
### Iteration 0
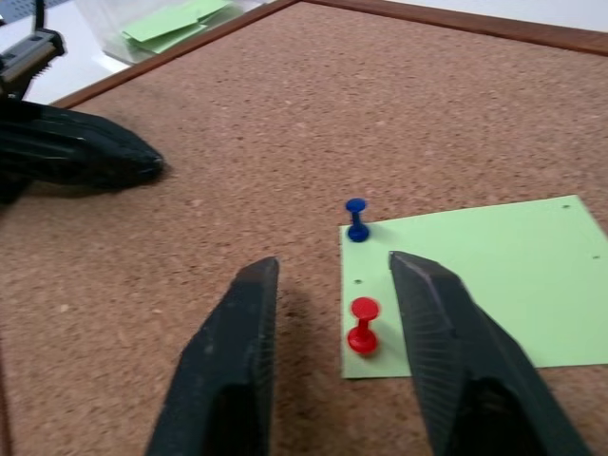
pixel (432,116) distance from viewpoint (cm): 16
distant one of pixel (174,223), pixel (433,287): pixel (174,223)
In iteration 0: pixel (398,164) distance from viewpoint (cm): 14
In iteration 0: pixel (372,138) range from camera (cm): 15

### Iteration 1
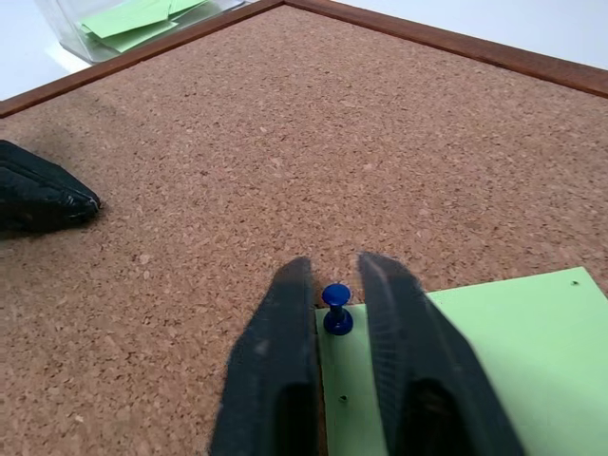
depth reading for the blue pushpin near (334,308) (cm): 9
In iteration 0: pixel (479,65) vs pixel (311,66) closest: pixel (479,65)
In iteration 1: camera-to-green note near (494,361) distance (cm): 9
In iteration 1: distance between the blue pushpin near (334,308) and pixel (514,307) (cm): 5
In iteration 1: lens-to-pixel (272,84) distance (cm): 19
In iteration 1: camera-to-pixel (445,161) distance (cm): 14
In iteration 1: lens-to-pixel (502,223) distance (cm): 11
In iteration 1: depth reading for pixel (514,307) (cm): 10
